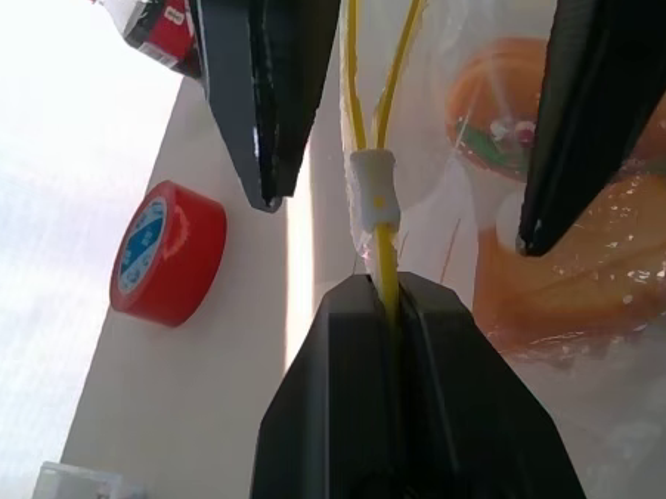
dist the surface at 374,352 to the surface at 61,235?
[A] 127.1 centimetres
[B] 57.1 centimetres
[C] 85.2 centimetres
C

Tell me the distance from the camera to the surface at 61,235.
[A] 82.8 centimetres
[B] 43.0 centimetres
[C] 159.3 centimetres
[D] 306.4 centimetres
A

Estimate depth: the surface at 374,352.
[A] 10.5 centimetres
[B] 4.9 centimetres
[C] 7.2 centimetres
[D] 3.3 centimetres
C

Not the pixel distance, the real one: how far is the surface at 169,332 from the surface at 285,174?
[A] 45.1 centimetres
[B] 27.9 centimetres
A

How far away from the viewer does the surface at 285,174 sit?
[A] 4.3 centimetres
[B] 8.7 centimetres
B

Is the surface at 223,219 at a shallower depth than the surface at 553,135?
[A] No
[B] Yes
A

